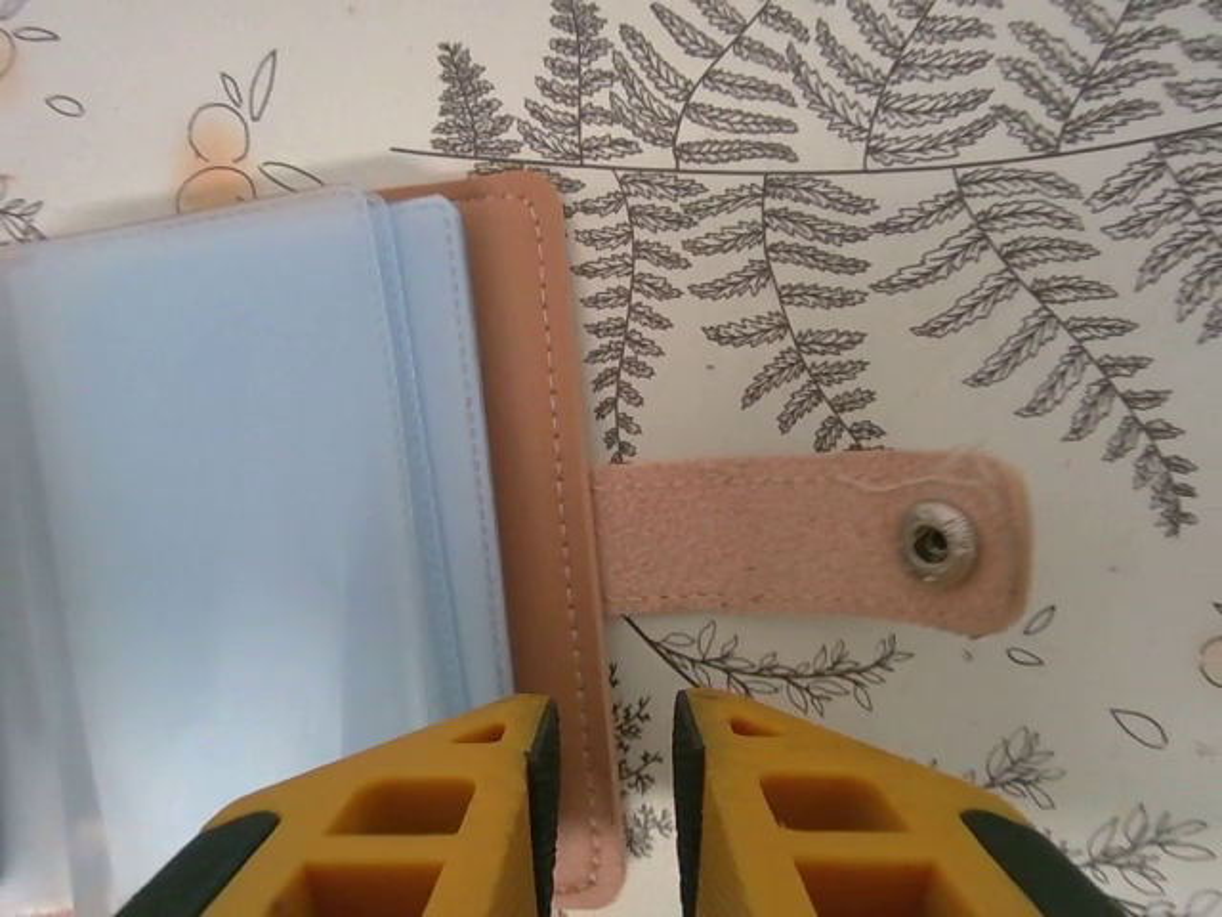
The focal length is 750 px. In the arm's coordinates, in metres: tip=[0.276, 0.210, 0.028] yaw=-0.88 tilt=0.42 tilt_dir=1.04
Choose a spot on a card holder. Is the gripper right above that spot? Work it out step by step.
Card holder: pixel (252, 591)
Going straight down, the gripper lands at: (633, 685)
Gap right in the image ≈ -0.055 m
Gap up in the image ≈ 0.014 m
Image right, in the arm's axes = (cos(yaw), sin(yaw)) = (cos(-0.88), sin(-0.88)) = (0.637, -0.771)
Image up, in the arm's axes = (-sin(yaw), cos(yaw)) = (0.771, 0.637)
Move = gap right × image right + gap up × image up = -0.055 × (0.637, -0.771) + 0.014 × (0.771, 0.637) = (-0.024, 0.051) m
New position = tip + move = (0.276, 0.210) + (-0.024, 0.051) = (0.252, 0.261) m
Length of the move = √((-0.024)² + 0.051²) = 0.056 m
Lined up (within 0.02 m)? 0.056 ≥ 0.02, so no
